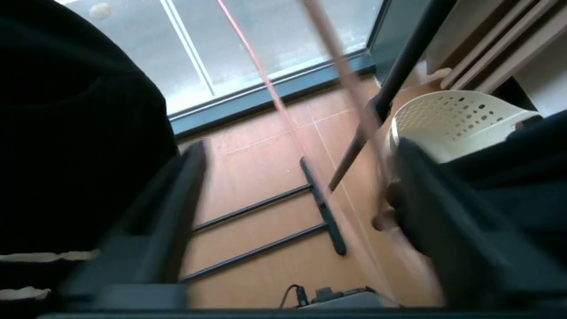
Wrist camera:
The spot at pixel [247, 97] and the spot at pixel [469, 96]: distance? Give it in millimetres.
850 mm

what depth is the spot at pixel [279, 171] at
Give it in millimetres.
1190 mm

Distance from the spot at pixel [339, 140] to the spot at pixel [372, 273]? Give it in millimetres.
538 mm

Estimate how far from the lens the spot at pixel [339, 140] is. Give it in millimetres.
1234 mm

Compute the depth of the spot at pixel [247, 97] in camera coordinates. Give it in millimetres.
1282 mm

Is the spot at pixel [278, 134] located more distant from the camera compared to the spot at pixel [469, 96]? (Y/N)
Y

